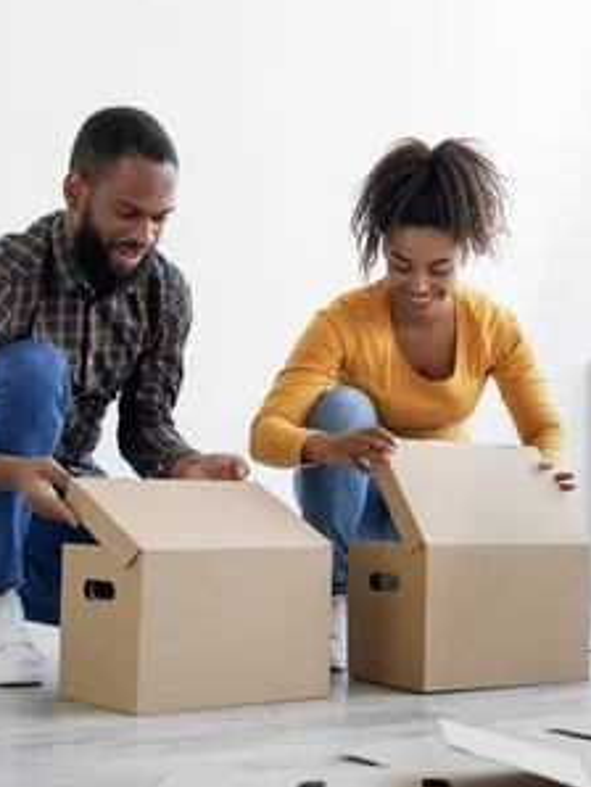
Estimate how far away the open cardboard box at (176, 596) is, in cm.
164.7
